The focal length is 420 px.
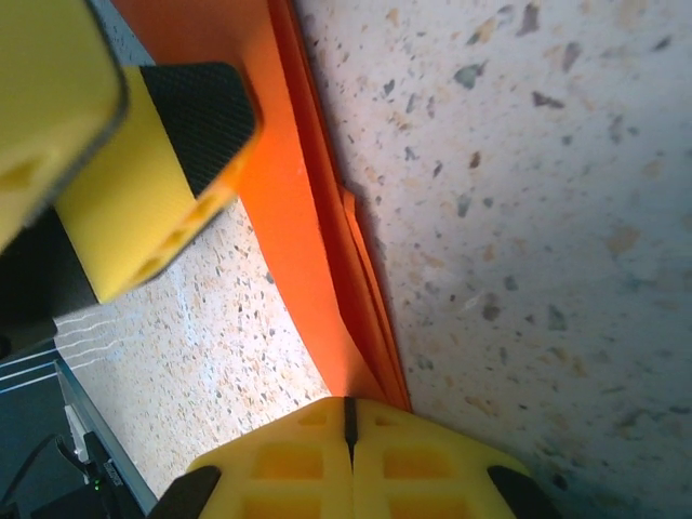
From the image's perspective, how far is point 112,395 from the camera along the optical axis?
1.066 ft

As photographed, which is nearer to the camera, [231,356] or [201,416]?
[231,356]

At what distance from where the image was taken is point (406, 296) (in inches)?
3.06

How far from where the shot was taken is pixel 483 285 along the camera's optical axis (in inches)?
2.57

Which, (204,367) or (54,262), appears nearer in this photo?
(54,262)

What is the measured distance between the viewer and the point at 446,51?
61 millimetres

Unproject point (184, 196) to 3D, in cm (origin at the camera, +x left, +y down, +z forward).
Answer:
(3.5, -1.5, 9.2)

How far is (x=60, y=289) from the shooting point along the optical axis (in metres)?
0.105

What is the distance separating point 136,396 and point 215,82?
24.0 cm

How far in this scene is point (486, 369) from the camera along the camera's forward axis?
0.224ft

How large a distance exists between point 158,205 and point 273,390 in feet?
0.206

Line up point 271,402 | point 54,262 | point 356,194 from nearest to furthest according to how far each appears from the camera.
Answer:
point 356,194 → point 54,262 → point 271,402

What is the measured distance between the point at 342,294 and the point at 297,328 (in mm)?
22

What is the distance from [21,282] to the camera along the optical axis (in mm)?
105

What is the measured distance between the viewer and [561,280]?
5.6 cm

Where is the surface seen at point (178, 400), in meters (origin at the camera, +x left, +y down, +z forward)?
(0.080, 0.065, 0.199)

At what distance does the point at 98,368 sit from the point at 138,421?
0.101 metres

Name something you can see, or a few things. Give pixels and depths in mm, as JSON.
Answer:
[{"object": "paper", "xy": [313, 258], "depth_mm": 93}]
